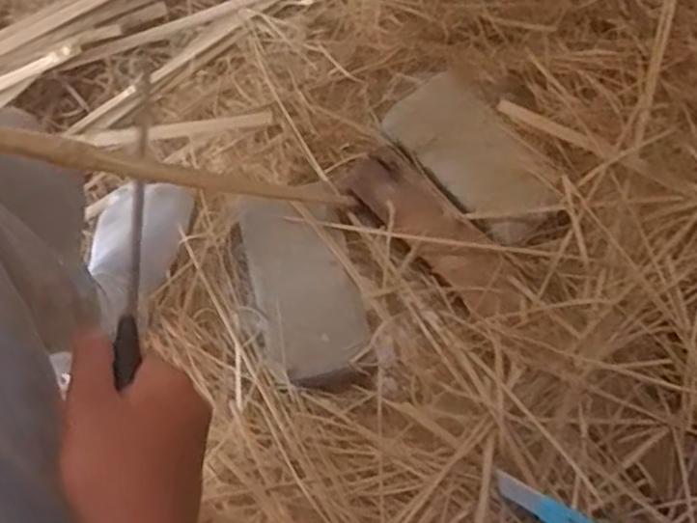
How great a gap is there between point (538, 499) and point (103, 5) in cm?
72.6

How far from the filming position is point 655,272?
2.208ft

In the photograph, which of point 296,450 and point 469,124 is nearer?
point 296,450

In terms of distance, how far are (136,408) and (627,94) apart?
0.620 m

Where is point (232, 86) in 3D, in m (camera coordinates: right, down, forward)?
(-0.141, -0.213, 0.858)

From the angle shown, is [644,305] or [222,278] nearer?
[644,305]

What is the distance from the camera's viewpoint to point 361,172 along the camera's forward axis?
795 mm

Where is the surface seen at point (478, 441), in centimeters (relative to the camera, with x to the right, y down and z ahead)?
(11.9, 16.5, 64.9)

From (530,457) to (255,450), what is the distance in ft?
0.841

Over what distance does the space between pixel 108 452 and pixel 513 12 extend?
2.228ft

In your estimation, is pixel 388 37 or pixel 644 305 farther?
pixel 388 37

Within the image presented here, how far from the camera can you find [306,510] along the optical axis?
0.659m

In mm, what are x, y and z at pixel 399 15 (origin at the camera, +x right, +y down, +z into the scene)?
(60, -293, 842)

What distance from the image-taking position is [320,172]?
2.625 feet

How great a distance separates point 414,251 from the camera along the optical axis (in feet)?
2.456

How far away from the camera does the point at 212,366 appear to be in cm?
69.9

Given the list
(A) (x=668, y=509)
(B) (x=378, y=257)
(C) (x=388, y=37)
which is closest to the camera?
(A) (x=668, y=509)

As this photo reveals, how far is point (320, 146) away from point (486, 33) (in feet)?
0.761

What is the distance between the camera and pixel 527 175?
74.6 cm

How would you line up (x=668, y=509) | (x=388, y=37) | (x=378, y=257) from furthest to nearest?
(x=388, y=37)
(x=378, y=257)
(x=668, y=509)

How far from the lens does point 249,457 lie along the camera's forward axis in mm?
667

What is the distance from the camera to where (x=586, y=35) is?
2.641 feet

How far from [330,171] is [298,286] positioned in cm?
15.6
